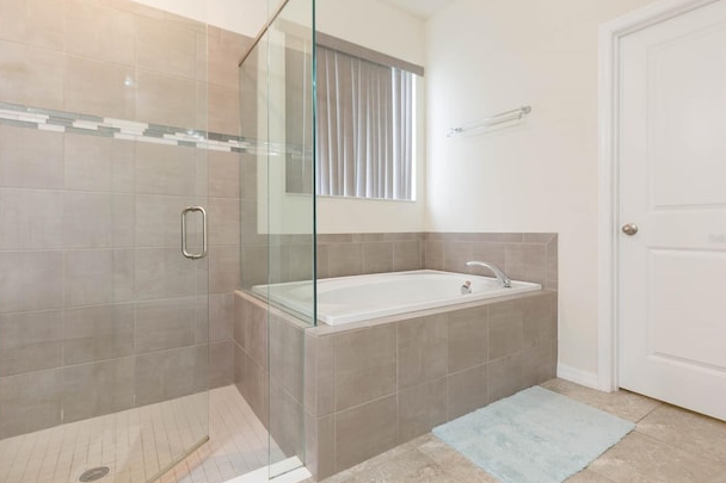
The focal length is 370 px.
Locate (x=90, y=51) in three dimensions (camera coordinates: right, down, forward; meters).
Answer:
(-1.28, -0.89, 1.75)

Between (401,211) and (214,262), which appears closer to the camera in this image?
(214,262)

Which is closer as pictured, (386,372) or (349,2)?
(386,372)

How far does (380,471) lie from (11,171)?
1987mm

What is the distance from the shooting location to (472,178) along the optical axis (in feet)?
8.80

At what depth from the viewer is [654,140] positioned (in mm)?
1816

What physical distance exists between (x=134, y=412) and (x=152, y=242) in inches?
31.3

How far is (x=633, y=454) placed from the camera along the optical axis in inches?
54.5

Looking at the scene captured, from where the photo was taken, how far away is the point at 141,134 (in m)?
1.87

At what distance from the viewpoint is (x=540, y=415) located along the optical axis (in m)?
1.68

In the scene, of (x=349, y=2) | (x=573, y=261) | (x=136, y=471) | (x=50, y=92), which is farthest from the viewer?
(x=349, y=2)

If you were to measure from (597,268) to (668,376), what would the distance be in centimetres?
59

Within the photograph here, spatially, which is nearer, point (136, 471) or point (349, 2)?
point (136, 471)

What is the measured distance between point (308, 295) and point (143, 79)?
1.40 meters

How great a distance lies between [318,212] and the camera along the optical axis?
258 centimetres

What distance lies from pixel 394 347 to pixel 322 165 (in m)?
1.56

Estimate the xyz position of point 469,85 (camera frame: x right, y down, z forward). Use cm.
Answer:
(78, -114, 267)

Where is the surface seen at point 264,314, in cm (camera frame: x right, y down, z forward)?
(-48, 35, 180)

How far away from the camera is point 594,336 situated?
79.6 inches

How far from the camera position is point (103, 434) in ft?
5.24

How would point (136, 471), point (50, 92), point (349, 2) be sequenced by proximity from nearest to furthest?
point (136, 471)
point (50, 92)
point (349, 2)

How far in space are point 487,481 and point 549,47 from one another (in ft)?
7.59

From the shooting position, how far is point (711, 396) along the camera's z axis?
1.66 metres
